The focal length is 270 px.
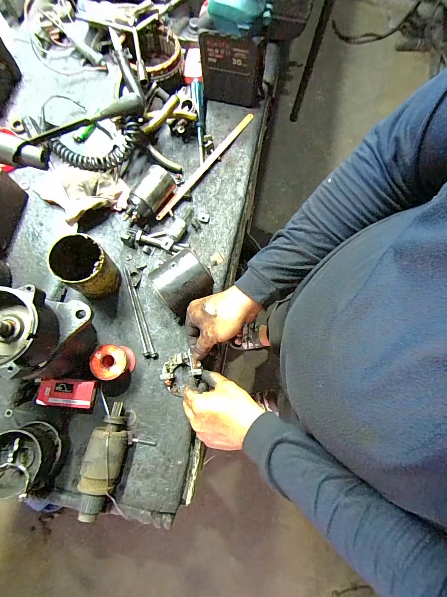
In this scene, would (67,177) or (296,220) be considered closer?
(296,220)

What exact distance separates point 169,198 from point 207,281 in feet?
0.650

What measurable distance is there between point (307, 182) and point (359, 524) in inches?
60.93

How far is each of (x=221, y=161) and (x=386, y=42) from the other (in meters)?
1.818

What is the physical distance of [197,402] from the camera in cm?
37.7

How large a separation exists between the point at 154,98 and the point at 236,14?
0.630ft

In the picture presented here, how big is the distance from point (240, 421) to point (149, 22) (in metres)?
0.711

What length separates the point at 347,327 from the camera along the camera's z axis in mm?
235

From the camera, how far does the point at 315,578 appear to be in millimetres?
986

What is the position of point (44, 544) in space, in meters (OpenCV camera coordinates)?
(-0.655, 0.895, 1.003)

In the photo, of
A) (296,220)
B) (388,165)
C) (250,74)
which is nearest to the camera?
(388,165)

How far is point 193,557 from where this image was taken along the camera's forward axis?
1.032 m

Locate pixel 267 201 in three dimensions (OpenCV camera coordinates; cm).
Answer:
(21.7, -47.8, 134.9)

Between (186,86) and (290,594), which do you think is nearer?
(186,86)

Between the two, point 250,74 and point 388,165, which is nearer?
point 388,165

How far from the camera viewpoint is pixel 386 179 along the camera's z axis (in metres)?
0.300

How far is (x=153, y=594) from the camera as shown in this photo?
98.1 cm

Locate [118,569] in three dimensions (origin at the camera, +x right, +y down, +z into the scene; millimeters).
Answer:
(-382, 982, 998)

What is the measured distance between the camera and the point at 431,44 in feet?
5.126

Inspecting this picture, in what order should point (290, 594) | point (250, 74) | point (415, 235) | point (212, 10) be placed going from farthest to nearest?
1. point (290, 594)
2. point (250, 74)
3. point (212, 10)
4. point (415, 235)

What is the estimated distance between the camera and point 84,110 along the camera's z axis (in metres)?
0.537

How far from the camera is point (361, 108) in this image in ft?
5.004

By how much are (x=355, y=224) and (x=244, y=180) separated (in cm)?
28.8
